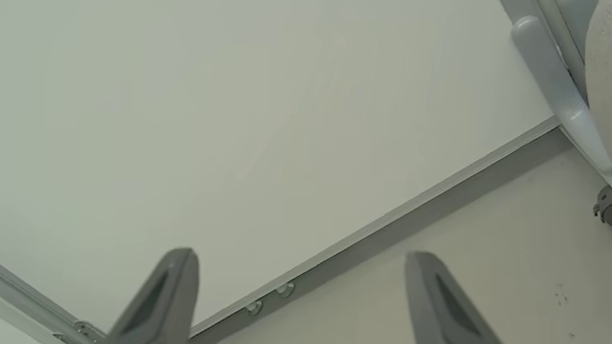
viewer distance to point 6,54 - 74.5 cm
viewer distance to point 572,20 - 70.6 cm
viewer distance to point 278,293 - 105.3 cm
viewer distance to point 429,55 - 74.8 cm
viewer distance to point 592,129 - 71.0 cm
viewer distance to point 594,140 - 69.5 cm
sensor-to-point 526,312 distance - 66.0 cm
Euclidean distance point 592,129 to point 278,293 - 63.2 cm
